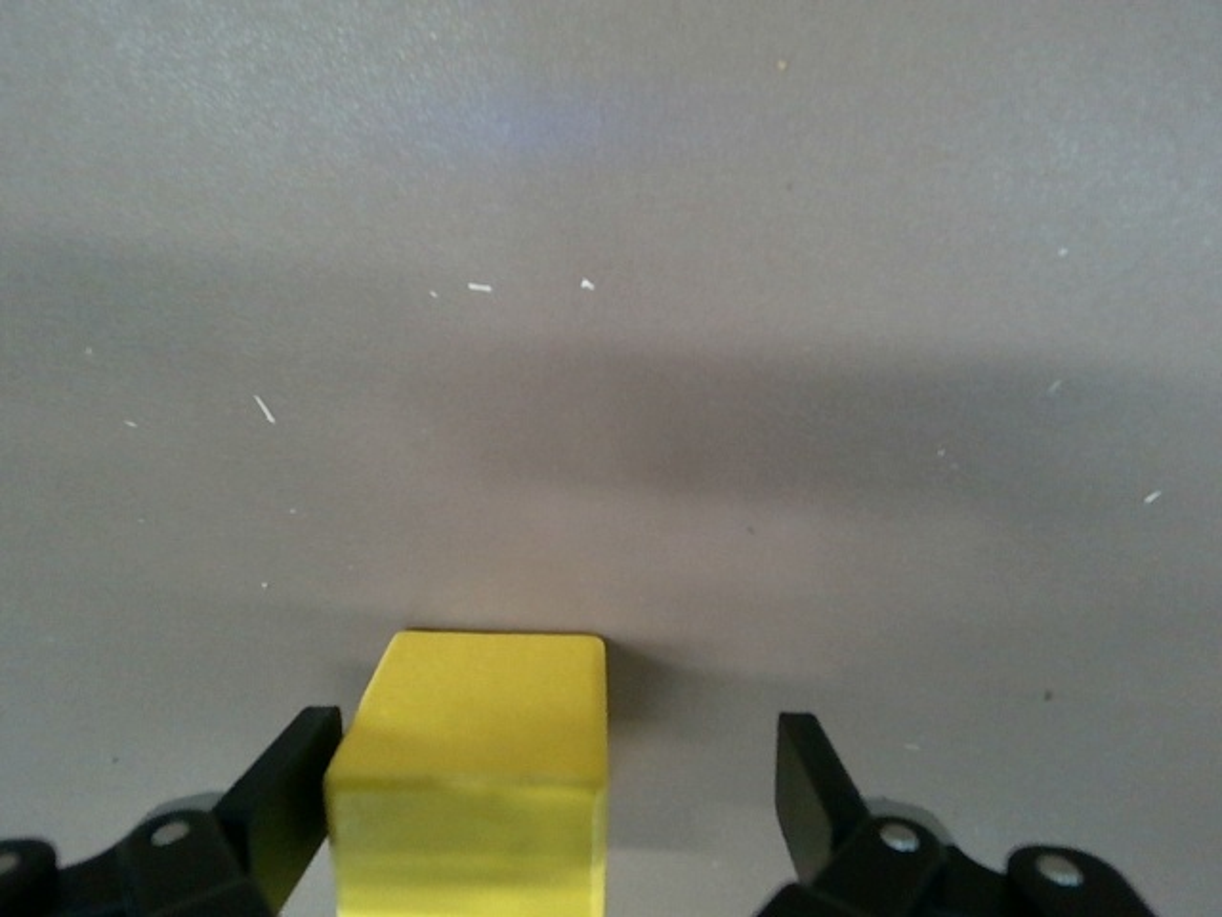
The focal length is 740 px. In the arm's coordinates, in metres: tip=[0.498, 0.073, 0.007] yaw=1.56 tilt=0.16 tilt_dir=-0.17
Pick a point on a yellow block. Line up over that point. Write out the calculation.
Yellow block: at (489, 765)
Where the gripper would land: (567, 730)
Error right in the picture ≈ -0.010 m
Error up in the picture ≈ 0.015 m (measured in the arm's xy plane; from this camera angle, the point appears below the landing spot)
Picture right, in the arm's axes = (cos(yaw), sin(yaw)) = (cos(1.56), sin(1.56)) = (0.011, 1.000)
Picture up, in the arm's axes = (-sin(yaw), cos(yaw)) = (-1.000, 0.011)
Move = error right × picture right + error up × picture up = -0.010 × (0.011, 1.000) + 0.015 × (-1.000, 0.011) = (-0.015, -0.010) m
Goal = tip + move = (0.498, 0.073) + (-0.015, -0.010) = (0.483, 0.063) m
Length of the move = √((-0.015)² + (-0.010)²) = 0.018 m
Lined up already (within 0.02 m)? 0.018 < 0.02, so yes
